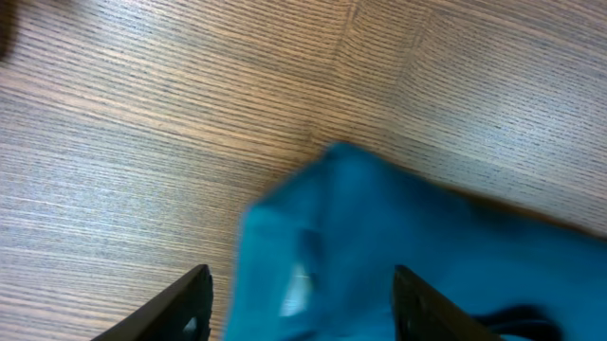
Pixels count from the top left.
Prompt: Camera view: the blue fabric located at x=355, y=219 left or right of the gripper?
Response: Right

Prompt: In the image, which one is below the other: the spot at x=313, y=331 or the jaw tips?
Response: The spot at x=313, y=331

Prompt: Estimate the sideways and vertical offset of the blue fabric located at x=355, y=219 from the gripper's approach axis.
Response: 32 mm right / 38 mm down

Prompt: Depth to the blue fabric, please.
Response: Approx. 190 mm

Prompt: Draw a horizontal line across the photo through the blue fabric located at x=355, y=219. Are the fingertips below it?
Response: Yes

